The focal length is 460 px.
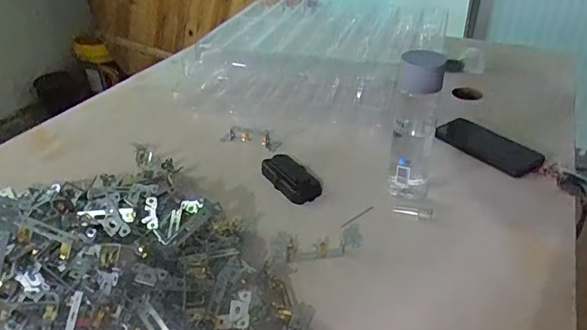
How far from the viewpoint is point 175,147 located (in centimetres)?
80.3

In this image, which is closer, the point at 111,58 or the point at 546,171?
the point at 546,171

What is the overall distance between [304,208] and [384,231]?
0.12 m

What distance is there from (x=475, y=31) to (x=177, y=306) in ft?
4.02

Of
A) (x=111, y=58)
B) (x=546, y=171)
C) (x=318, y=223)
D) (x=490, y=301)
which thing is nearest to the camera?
(x=490, y=301)

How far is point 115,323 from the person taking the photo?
39.7 centimetres

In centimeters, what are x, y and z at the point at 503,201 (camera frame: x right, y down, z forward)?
(30.9, 5.3, 66.7)

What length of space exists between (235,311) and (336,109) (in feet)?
1.95

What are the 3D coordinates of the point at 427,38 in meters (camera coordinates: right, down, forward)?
(0.283, -0.267, 0.960)

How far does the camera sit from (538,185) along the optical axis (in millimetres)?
674

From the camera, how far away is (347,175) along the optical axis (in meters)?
0.69

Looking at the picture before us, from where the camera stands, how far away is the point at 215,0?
2.20 meters

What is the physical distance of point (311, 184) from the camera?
0.66m

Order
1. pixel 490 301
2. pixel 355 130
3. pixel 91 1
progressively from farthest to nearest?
pixel 91 1 → pixel 355 130 → pixel 490 301

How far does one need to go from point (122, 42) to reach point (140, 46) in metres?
0.10

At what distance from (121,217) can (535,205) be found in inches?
21.79

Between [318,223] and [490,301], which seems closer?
[490,301]

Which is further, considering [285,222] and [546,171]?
[546,171]

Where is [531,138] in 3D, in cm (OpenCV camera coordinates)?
(56.5, -6.4, 107.5)

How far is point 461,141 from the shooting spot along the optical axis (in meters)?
0.78

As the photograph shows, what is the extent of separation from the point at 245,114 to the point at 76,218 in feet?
1.51

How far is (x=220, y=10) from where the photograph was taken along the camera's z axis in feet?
7.37

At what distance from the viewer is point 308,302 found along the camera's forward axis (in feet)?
1.64
